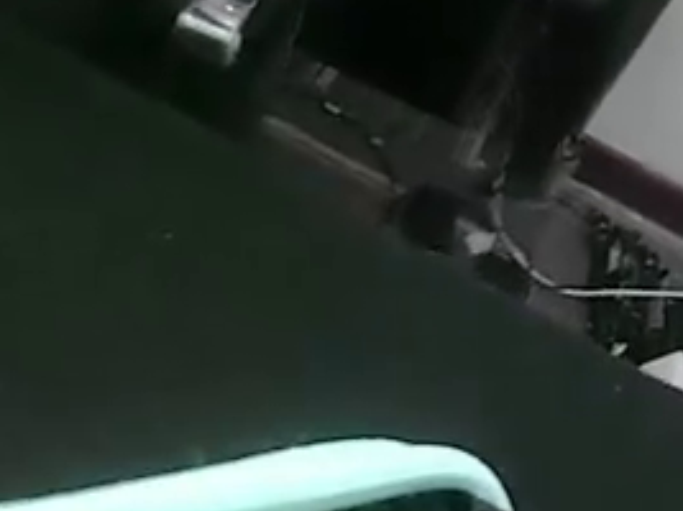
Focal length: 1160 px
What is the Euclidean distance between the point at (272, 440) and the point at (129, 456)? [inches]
approximately 1.4 inches
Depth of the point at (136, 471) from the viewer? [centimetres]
approximately 28.1 centimetres
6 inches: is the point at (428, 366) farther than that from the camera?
yes
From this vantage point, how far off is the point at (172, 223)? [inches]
approximately 13.4 inches
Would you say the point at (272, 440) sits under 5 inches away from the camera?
no
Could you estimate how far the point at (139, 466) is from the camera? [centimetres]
approximately 28.3 centimetres
